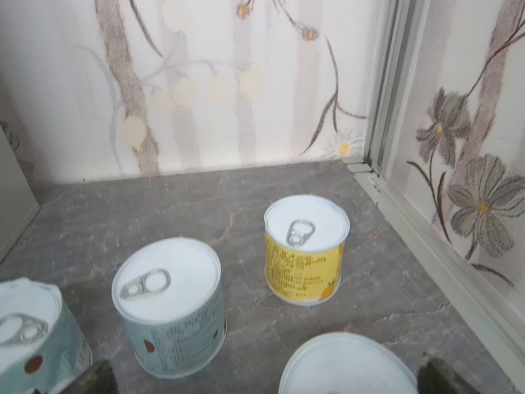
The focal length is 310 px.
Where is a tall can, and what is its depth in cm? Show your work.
Location: (166, 289)
Opposite edges: (120, 313), (223, 302)
Apparent span = sqrt((223 - 120)^2 + (313 - 302)^2) = 104 px
Actual span ≈ 6.8 cm
Distance = focal length * actual span / apparent span = 310 * 6.8 / 104 = 20.3 cm
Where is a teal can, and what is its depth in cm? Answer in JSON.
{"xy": [6, 350], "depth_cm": 17.8}
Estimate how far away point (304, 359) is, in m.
0.174
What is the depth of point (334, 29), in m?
0.455
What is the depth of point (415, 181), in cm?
46.8
